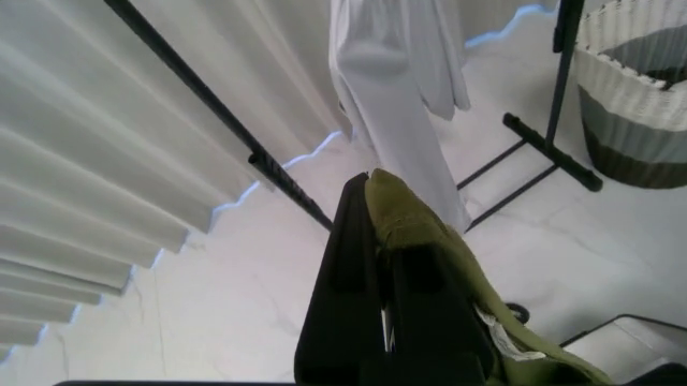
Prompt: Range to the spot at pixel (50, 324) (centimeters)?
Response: Around 173.5 cm

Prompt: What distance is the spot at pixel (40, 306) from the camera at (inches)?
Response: Around 61.4 in

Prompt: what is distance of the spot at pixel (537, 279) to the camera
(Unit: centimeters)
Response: Around 104.2 cm

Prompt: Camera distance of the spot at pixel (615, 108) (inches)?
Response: Around 33.2 in

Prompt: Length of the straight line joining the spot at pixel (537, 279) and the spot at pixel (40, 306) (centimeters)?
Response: Around 204.1 cm

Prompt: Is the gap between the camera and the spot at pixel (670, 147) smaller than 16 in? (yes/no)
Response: No

